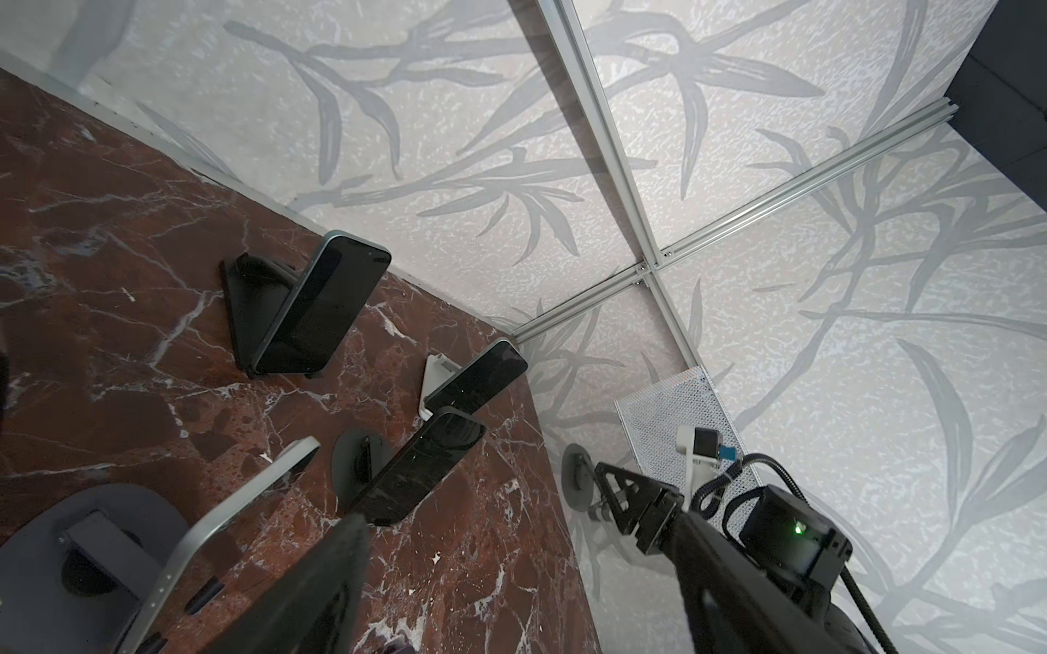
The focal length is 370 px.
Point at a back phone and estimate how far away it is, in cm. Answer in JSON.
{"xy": [329, 296], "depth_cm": 33.3}
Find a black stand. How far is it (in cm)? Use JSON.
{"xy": [361, 453], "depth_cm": 41.1}
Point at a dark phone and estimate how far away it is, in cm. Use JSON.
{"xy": [445, 439], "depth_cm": 36.1}
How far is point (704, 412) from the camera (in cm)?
66.3
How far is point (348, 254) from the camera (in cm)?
32.0
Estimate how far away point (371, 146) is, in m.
0.461
